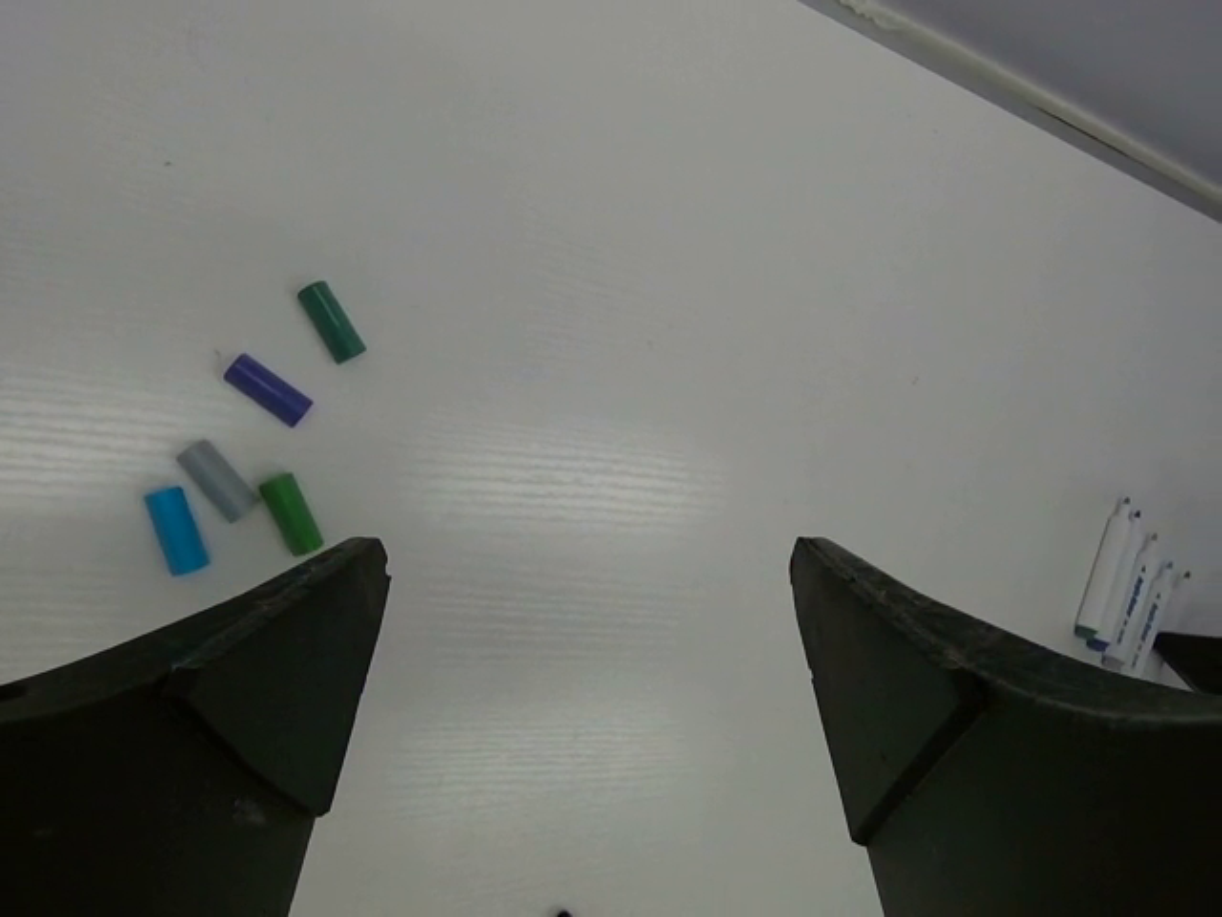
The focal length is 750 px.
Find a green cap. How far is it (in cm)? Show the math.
Pixel: (319, 304)
Edges: (309, 285), (352, 357)
Apparent span = √((352 - 309)² + (357 - 285)²) = 84 px
Real span ≈ 3.0 cm
Distance = focal length · real span / apparent span = 750 · 3.0 / 84 = 26.8 cm
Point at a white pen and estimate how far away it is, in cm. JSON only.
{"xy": [1110, 554], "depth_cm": 52.7}
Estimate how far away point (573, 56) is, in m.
0.336
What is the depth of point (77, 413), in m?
0.248
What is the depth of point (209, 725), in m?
0.086
